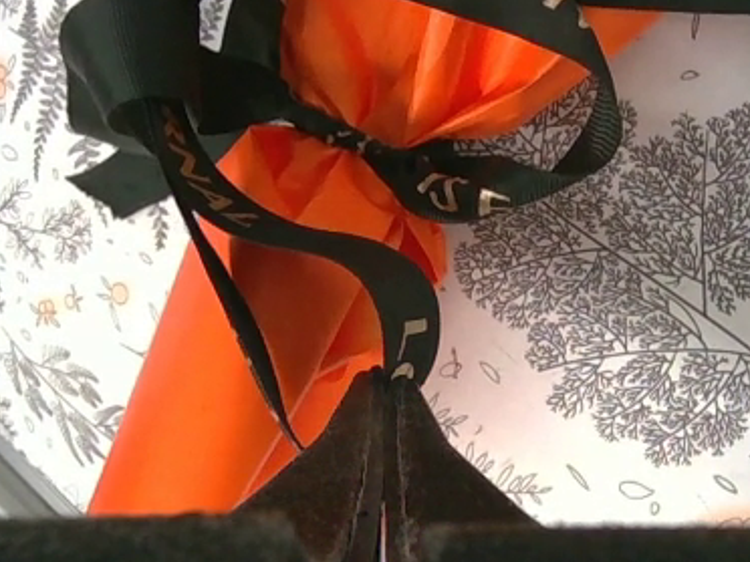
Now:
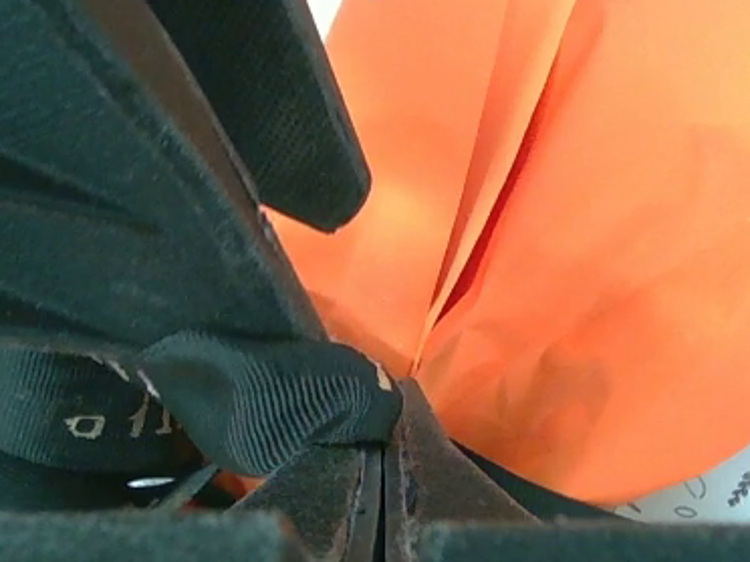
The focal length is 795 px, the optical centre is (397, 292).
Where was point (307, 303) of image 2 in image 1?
moved
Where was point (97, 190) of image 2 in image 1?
out of view
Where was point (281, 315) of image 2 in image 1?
moved
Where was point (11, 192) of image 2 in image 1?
out of view
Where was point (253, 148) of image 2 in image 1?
out of view
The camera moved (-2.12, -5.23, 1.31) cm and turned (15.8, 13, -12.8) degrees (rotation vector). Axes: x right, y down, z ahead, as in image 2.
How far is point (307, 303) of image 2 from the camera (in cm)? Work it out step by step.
In image 1: it moved, so can't triangulate
Estimated depth ≈ 11.0 cm
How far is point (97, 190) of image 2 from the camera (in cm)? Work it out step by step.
In image 1: out of view, so can't triangulate
Estimated depth ≈ 8.8 cm
